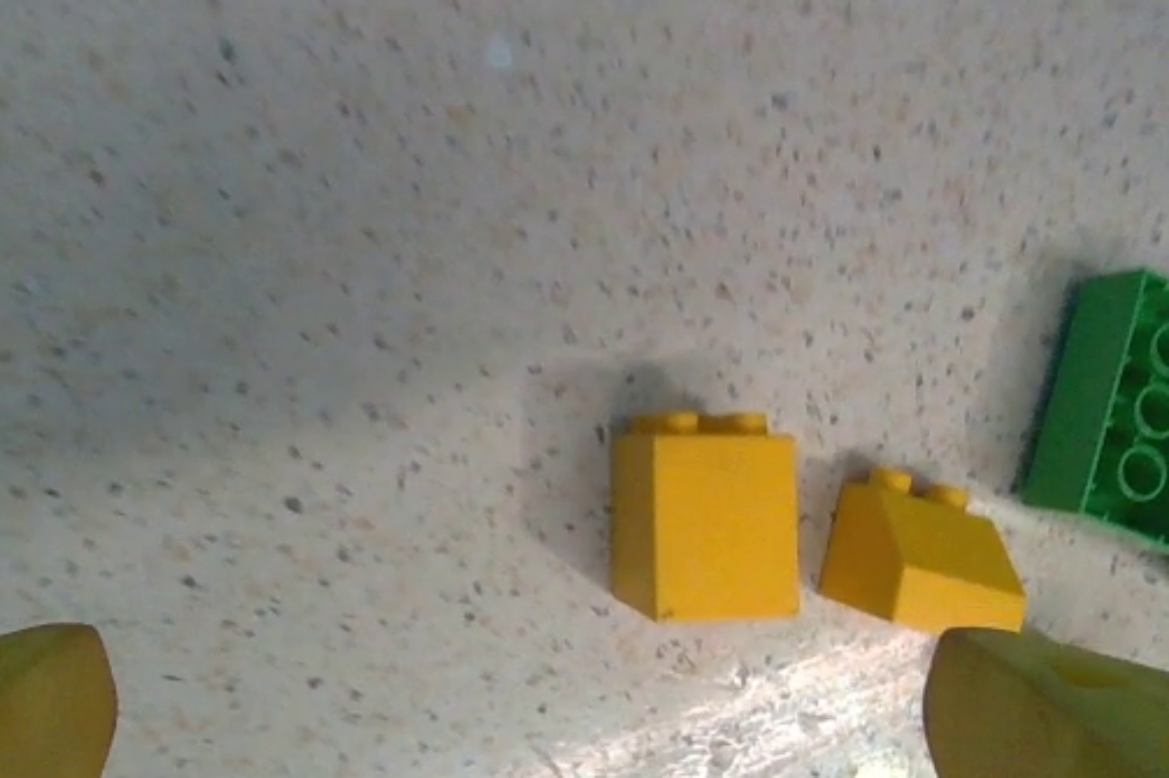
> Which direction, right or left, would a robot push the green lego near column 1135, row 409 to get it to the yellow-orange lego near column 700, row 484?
Left.
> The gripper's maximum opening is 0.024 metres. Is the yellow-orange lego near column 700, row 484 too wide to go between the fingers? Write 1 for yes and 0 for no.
1
